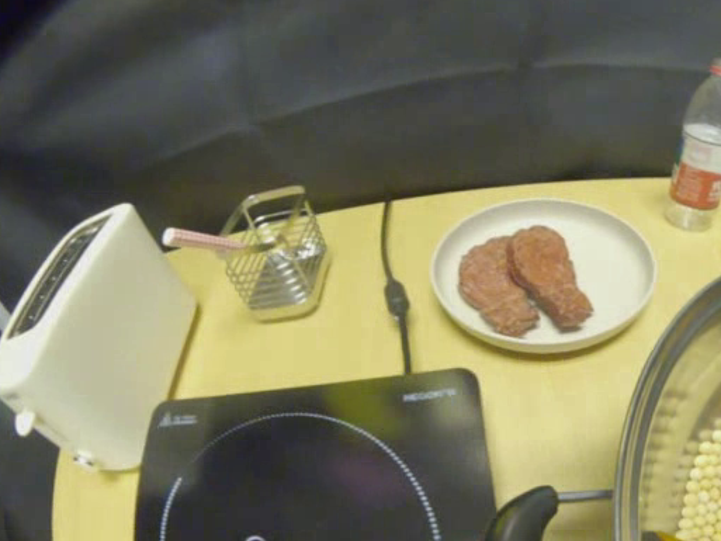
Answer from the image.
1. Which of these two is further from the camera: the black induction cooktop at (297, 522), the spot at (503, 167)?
the spot at (503, 167)
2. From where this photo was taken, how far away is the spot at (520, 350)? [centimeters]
about 33.6 centimetres
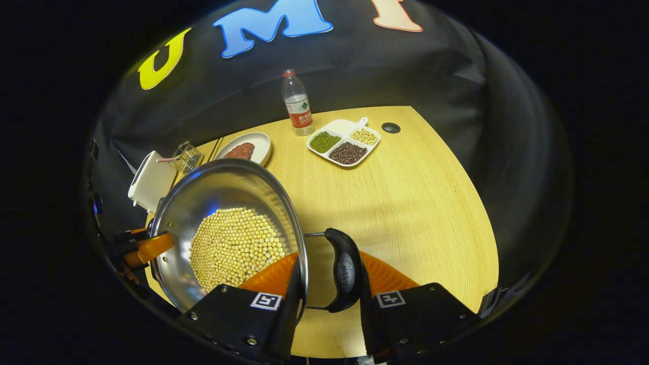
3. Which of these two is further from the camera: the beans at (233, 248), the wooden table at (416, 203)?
the wooden table
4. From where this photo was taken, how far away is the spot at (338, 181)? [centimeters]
about 34.1 centimetres
